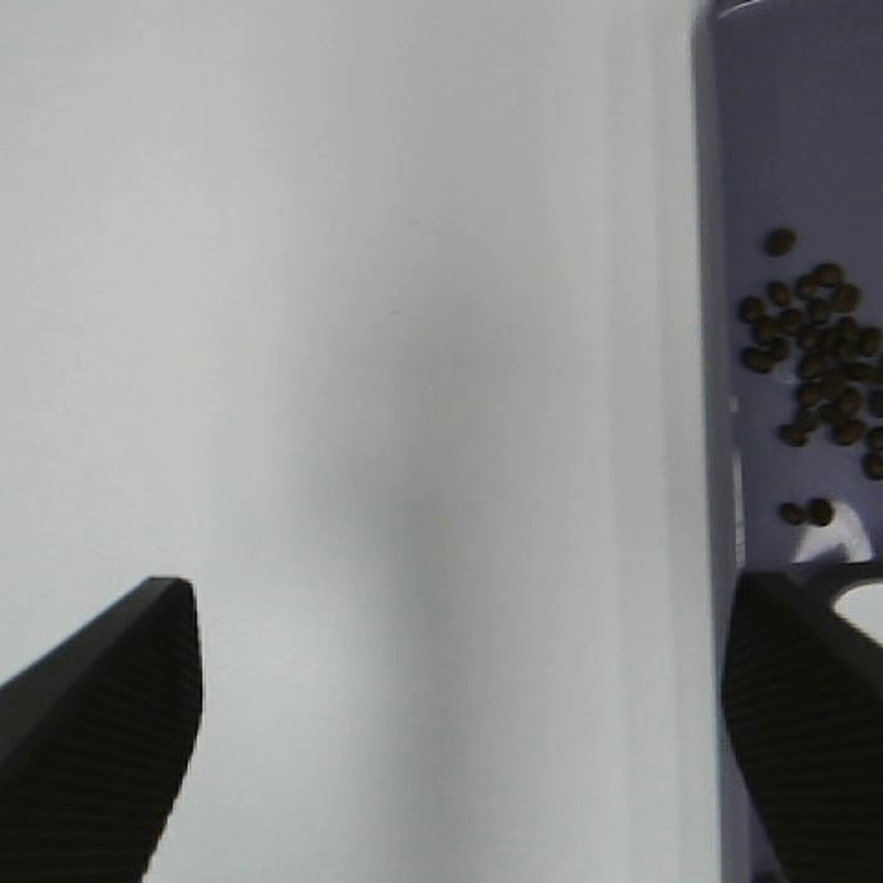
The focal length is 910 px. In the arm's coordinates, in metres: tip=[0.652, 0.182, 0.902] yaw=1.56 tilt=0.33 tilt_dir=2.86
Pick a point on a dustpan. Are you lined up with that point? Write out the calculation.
Dustpan: at (817, 148)
Going straight down, the gripper lands at: (401, 463)
Gap right in the picture ≈ 0.149 m
Gap up in the picture ≈ 0.115 m
Picture right, in the arm's axes = (cos(yaw), sin(yaw)) = (cos(1.56), sin(1.56)) = (0.011, 1.000)
Picture up, in the arm's axes = (-sin(yaw), cos(yaw)) = (-1.000, 0.011)
Move = gap right · picture right + gap up · picture up = 0.149 · (0.011, 1.000) + 0.115 · (-1.000, 0.011) = (-0.113, 0.150) m
Target = tip + move = (0.652, 0.182) + (-0.113, 0.150) = (0.539, 0.332) m
Length of the move = √((-0.113)² + 0.150²) = 0.188 m
Lined up (within 0.02 m)? 0.188 ≥ 0.02, so no
